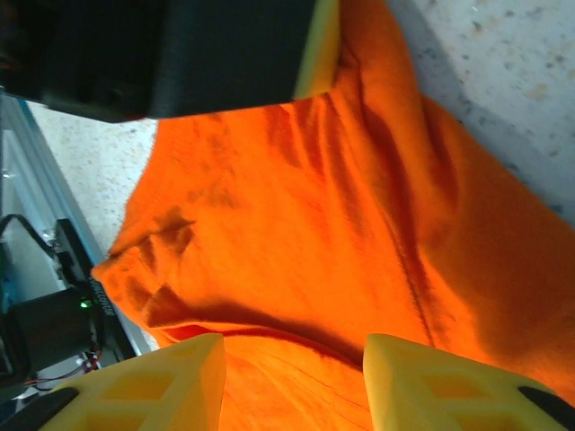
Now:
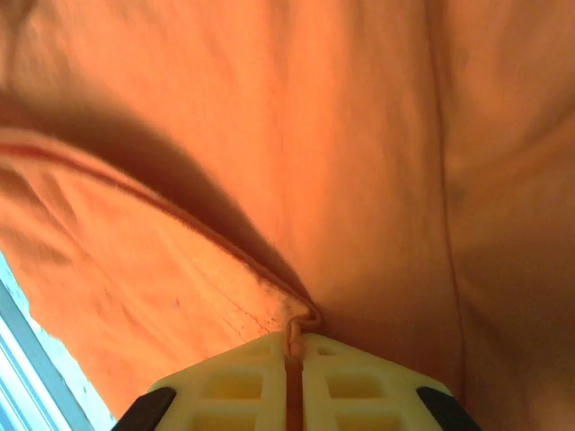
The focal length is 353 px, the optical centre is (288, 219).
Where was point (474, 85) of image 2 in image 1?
[453, 337]
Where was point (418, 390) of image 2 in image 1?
on the gripper
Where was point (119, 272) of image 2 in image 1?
[244, 405]
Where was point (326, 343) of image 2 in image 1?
on the gripper
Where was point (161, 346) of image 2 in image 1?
out of view
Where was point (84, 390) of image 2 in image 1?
out of view
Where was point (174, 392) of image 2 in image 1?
on the gripper
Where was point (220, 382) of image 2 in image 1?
on the gripper
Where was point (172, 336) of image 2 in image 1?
out of view
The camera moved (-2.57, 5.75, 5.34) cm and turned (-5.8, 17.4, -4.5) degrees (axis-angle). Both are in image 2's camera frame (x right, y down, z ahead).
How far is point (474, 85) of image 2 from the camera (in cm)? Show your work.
In image 1: (453, 337)
Lens distortion: small
With the camera's turn undone = (453, 337) rotated by (5.8, -17.4, 4.5) degrees = (326, 298)
Parallax in y = 298 − 85 = 213 px
Pixels from centre = 298 − 219 = 79 px
Depth = (focal length × move down − pixels from centre × move ahead) ÷ parallax = (353 × 5.75 − 79 × 5.34) ÷ 213 = (2029.75 − 421.86) ÷ 213 = 1607.89 ÷ 213 = 7.5 cm
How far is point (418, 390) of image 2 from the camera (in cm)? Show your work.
In image 1: it moves with the camera, so can't triangulate
Depth ≈ 6.1 cm
